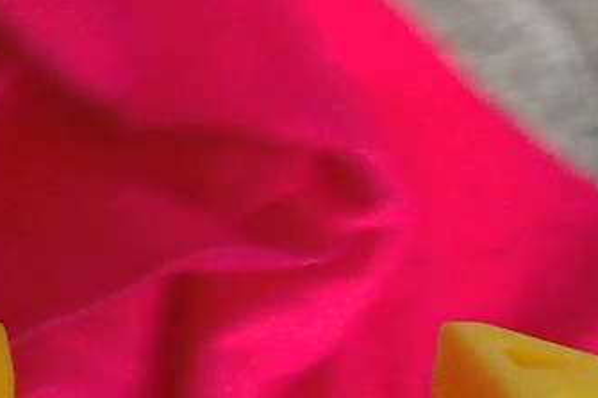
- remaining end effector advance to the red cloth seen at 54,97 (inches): 3
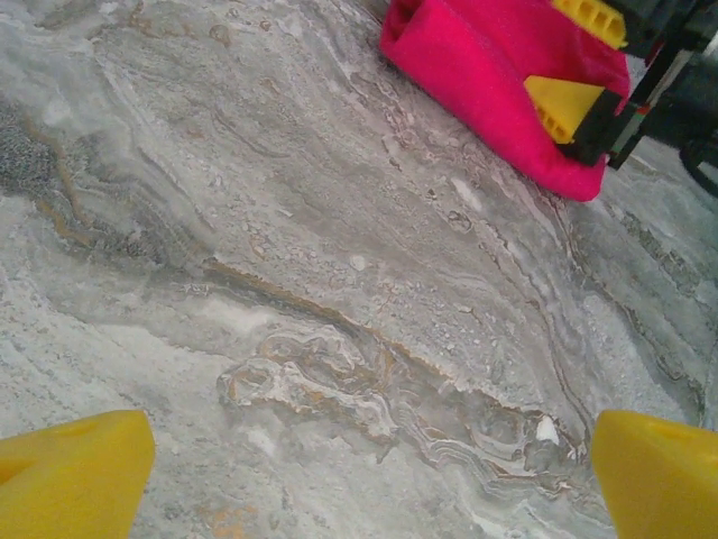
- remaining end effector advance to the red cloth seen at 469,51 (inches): 10
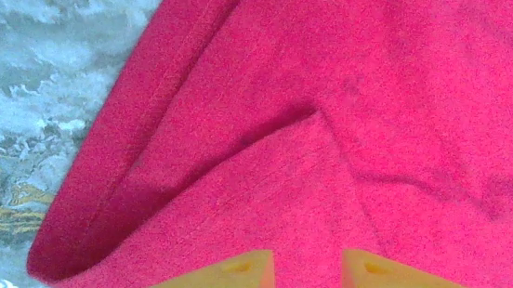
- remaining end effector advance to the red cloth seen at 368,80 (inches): 4
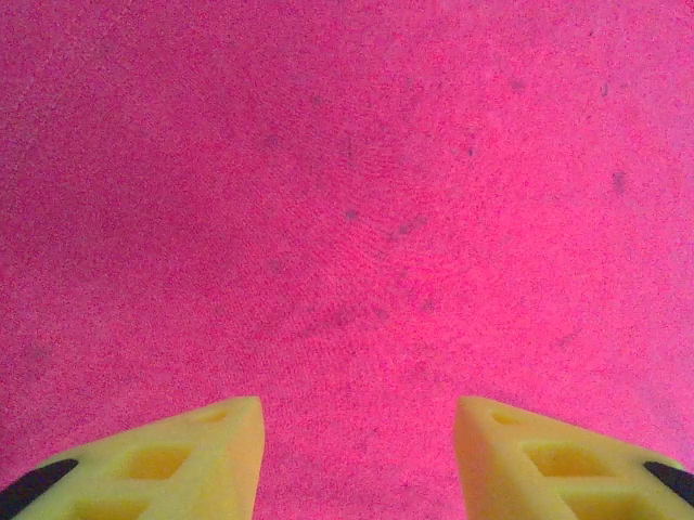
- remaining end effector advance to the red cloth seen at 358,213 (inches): 3
